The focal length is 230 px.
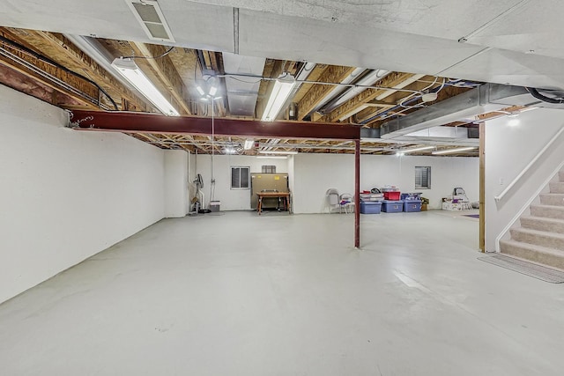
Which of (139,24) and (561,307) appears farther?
(561,307)

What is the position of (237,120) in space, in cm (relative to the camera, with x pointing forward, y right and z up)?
(395, -75, 114)

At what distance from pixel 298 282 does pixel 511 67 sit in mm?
2804

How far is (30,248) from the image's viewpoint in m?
2.77

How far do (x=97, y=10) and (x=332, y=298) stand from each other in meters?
2.89

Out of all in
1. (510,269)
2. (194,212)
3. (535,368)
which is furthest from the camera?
(194,212)

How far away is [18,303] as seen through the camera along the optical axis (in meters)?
2.44

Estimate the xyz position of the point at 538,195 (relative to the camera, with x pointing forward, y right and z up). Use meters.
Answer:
(4.12, 4.52, -0.14)

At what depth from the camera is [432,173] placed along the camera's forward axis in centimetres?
1011

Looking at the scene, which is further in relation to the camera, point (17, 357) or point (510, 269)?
point (510, 269)

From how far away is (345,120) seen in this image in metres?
4.36

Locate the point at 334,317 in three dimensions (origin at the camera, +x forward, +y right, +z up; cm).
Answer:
(220, 49, -122)

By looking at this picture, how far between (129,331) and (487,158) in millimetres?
5739

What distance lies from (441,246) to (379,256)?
159 centimetres

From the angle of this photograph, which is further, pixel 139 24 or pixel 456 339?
pixel 456 339

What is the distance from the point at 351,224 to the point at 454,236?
2.39 m

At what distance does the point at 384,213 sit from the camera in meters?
8.90

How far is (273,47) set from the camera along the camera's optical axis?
140 cm

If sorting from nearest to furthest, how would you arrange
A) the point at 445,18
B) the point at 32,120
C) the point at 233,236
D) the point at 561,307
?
the point at 445,18 < the point at 561,307 < the point at 32,120 < the point at 233,236

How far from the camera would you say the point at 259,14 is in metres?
1.12

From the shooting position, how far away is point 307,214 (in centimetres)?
879

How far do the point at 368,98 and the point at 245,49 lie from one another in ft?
6.50

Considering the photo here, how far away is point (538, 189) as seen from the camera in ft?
13.5
